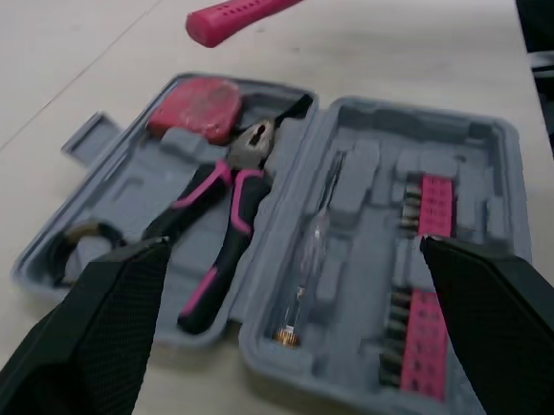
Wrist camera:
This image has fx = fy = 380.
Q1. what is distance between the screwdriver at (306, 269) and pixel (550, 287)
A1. around 12.2 cm

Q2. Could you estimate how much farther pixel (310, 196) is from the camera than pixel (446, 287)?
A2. around 11.9 cm

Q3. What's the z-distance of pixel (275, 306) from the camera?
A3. around 17.0 cm

